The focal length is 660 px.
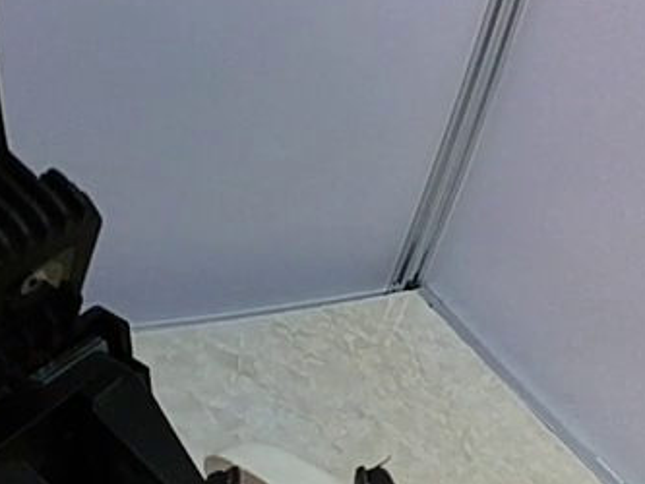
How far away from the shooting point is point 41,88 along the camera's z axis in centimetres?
52.2

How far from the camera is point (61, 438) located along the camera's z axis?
18.0cm

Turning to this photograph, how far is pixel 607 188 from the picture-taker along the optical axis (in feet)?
2.164

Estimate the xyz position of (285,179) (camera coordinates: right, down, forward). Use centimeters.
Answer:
(-4.1, -6.9, 72.7)

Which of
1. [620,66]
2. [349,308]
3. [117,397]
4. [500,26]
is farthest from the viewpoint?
[349,308]

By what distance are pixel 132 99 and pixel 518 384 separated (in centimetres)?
54.1

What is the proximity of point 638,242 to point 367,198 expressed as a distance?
332 mm

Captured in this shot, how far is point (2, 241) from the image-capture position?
117 millimetres

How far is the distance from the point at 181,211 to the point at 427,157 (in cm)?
32.9

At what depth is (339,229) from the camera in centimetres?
81.8

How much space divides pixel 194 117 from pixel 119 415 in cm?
47.9

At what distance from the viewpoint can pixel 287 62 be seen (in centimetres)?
64.2

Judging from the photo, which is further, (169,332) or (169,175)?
(169,332)

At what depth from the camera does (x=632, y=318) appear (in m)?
0.647

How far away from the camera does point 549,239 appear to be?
0.732 metres

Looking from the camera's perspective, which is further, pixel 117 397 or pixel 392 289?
pixel 392 289

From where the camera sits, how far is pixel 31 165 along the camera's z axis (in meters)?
0.558

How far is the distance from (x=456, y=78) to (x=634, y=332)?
368mm

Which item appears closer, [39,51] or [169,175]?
[39,51]

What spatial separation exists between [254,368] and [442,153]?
36.8 centimetres

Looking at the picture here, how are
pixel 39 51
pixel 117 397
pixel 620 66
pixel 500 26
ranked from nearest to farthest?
pixel 117 397 → pixel 39 51 → pixel 620 66 → pixel 500 26

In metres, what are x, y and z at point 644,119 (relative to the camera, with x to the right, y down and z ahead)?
(0.330, -0.117, 0.613)

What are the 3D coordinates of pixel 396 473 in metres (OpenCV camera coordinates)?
(0.070, 0.219, 0.599)
